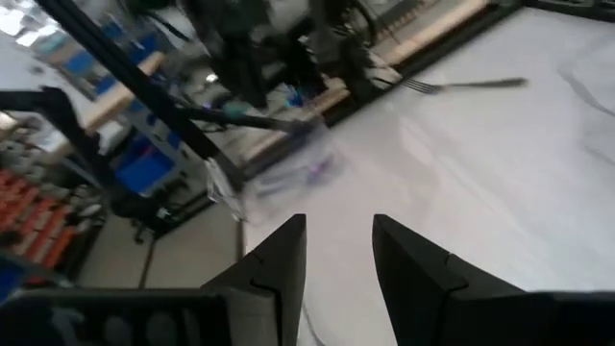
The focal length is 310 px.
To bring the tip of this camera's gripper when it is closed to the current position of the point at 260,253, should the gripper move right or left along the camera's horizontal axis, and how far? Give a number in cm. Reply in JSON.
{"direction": "left", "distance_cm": 2.2}

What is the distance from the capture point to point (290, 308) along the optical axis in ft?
0.261

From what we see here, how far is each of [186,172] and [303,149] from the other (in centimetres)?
218.1

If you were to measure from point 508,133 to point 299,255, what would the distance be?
0.481m

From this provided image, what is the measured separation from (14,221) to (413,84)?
10.891 ft

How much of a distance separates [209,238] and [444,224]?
6.555 feet

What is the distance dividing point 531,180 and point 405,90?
343 mm

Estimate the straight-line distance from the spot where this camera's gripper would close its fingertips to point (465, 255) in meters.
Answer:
0.328

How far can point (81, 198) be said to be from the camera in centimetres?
316.6

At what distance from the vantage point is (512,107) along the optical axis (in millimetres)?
487

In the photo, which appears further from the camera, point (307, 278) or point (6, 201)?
point (6, 201)

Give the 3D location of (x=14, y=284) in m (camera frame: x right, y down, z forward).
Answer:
(-2.214, 0.819, 2.308)

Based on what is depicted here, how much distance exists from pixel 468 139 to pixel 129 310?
53.6 cm

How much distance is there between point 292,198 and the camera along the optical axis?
0.630m

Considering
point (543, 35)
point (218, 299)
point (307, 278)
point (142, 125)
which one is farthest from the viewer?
point (142, 125)

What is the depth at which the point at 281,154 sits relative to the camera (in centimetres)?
71.9

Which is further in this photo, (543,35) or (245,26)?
(543,35)

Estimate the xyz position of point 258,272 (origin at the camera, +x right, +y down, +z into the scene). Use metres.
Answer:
(-0.011, 0.020, 0.065)

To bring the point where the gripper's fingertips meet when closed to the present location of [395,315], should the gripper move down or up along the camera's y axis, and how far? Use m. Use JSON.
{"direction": "down", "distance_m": 0.021}

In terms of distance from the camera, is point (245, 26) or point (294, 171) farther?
point (294, 171)

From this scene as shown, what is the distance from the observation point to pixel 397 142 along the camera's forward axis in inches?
22.62

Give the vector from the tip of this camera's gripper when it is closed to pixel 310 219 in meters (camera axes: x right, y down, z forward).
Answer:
(-0.010, 0.063, 0.451)

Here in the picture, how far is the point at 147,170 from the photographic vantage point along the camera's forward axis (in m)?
2.386

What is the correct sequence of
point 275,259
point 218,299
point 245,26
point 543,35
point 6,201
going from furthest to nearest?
1. point 6,201
2. point 543,35
3. point 245,26
4. point 275,259
5. point 218,299

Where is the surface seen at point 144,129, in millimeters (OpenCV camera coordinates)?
(-1201, -327, 2235)

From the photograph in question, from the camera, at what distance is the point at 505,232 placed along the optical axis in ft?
1.202

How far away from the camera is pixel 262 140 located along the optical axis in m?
0.795
